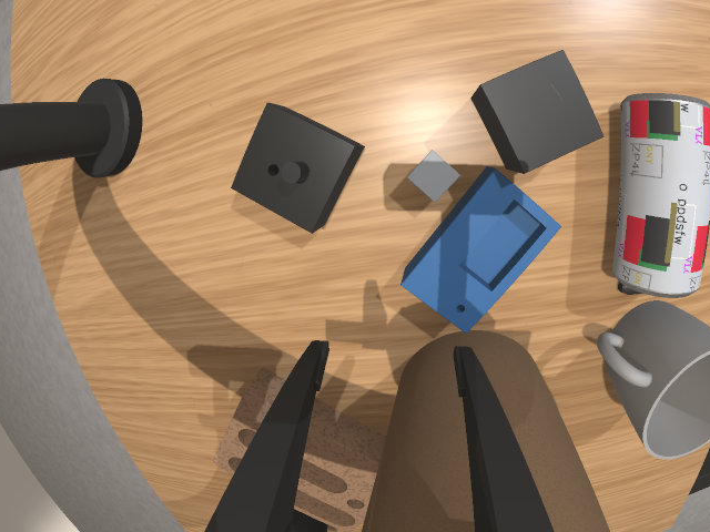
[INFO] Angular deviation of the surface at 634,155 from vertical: 13 degrees
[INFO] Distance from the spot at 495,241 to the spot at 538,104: 3.5 inches
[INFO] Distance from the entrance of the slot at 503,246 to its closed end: 0.5 inches
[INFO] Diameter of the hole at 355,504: 0.7 inches
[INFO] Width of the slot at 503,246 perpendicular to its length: 1.1 inches
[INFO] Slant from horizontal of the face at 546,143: 0 degrees
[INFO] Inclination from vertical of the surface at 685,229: 80 degrees
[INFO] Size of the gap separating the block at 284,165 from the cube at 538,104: 3.1 inches
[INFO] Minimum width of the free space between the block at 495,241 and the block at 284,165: 2.5 inches
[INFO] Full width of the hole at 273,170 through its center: 0.3 inches
